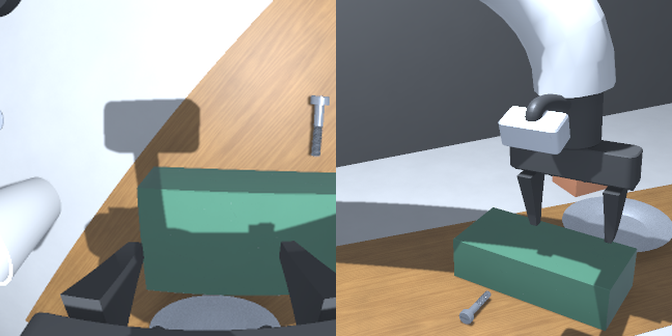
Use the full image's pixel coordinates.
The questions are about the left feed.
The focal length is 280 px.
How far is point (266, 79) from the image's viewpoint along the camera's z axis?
0.201 m

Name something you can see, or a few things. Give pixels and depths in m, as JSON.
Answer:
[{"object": "box", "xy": [248, 224], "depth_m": 0.182}, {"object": "cup", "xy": [11, 221], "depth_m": 0.188}, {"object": "bolt", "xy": [318, 122], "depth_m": 0.192}]

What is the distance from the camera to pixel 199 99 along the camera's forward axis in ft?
0.707

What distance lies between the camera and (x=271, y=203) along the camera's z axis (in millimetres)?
175

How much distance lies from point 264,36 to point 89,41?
145 mm

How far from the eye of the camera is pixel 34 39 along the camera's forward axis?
0.226m

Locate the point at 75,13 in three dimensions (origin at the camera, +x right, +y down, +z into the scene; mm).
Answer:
(-86, -133, 213)

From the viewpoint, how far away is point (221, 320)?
273 millimetres

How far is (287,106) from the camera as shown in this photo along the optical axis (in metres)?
0.204

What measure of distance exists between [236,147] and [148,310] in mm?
207

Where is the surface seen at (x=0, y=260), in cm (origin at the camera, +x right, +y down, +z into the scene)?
(-15.3, 8.2, 21.4)

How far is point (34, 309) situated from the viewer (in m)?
0.334

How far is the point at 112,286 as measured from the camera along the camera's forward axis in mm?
100
